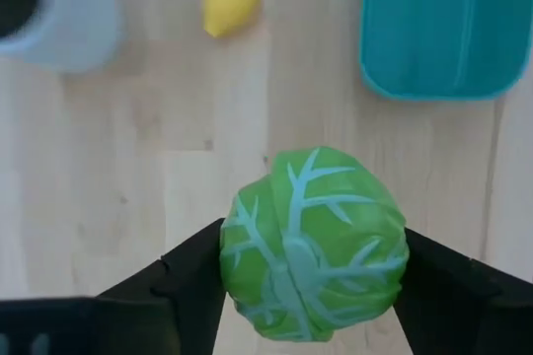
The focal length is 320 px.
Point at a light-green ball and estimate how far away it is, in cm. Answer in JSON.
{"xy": [311, 245], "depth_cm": 7.3}
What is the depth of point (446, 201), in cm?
27.2
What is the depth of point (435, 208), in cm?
27.3
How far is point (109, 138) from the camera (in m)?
0.288
